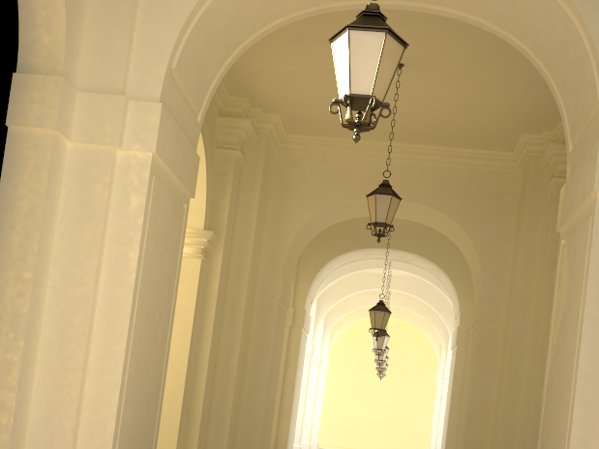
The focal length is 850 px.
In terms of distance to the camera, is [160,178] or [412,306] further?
[412,306]

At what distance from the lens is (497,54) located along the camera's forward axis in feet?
38.7

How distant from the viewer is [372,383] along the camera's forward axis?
41.1 meters

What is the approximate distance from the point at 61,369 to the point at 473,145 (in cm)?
1023

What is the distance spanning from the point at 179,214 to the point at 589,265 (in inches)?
149

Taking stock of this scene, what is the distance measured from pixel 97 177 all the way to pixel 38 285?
1.03 meters

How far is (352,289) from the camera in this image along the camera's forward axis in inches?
1145

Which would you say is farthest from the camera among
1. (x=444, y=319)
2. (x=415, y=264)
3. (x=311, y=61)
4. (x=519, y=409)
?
(x=444, y=319)

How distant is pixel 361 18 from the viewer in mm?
5525

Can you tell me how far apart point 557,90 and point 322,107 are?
6.48 metres

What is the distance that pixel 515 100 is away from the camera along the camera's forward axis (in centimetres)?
1321

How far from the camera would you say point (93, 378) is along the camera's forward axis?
687cm

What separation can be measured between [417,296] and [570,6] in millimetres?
22012

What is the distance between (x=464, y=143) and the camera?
15338mm

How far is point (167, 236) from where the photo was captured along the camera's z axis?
791 centimetres

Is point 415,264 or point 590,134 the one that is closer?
point 590,134

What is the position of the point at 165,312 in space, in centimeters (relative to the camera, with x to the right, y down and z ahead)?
(-127, 83, 804)

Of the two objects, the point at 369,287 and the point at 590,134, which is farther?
the point at 369,287

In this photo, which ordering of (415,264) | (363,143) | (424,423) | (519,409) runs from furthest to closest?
1. (424,423)
2. (415,264)
3. (363,143)
4. (519,409)

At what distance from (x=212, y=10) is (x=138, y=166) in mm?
1602

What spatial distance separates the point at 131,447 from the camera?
7.24 metres

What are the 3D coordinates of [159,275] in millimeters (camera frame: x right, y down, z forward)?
(-1279, 462, 7721)

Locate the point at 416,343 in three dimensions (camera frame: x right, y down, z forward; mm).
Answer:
(5749, 5793, 41358)
